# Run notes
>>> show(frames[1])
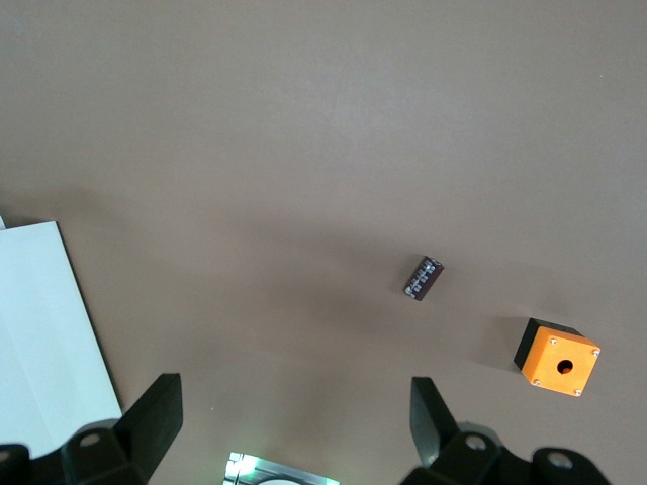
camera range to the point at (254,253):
596 millimetres.
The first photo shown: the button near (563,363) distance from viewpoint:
543 millimetres.
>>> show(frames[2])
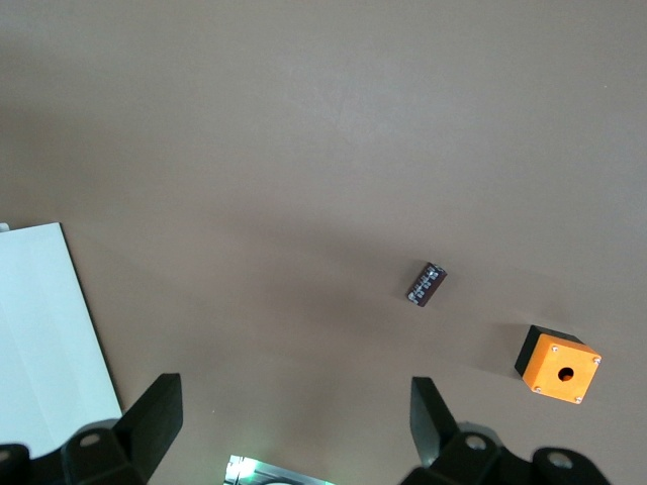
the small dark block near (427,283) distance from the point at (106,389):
549 millimetres.
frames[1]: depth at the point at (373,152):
550 millimetres.
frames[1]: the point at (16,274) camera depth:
516 millimetres.
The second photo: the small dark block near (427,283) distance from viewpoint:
558 millimetres.
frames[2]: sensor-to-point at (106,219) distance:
604 millimetres.
